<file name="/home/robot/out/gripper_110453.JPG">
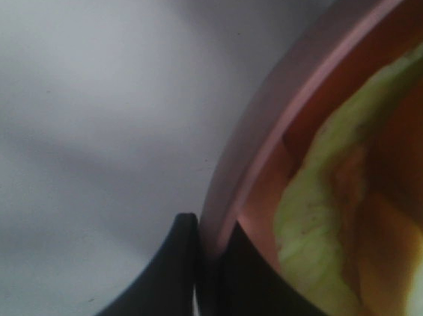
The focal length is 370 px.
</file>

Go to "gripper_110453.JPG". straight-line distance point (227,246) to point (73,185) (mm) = 147
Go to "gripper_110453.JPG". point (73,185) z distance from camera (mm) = 215
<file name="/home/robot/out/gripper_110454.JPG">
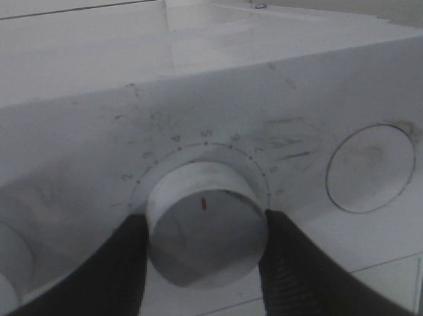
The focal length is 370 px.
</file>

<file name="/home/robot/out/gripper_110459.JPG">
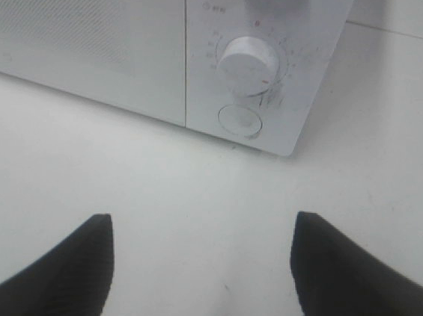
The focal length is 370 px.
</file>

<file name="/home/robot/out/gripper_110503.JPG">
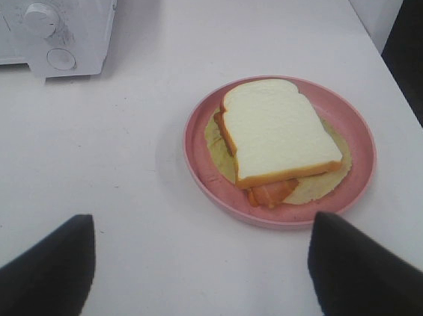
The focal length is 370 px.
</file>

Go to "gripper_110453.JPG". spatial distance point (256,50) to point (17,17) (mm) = 132
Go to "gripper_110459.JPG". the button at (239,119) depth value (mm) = 296
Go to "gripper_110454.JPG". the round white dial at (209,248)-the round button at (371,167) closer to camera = round white dial
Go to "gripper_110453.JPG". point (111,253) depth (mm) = 249
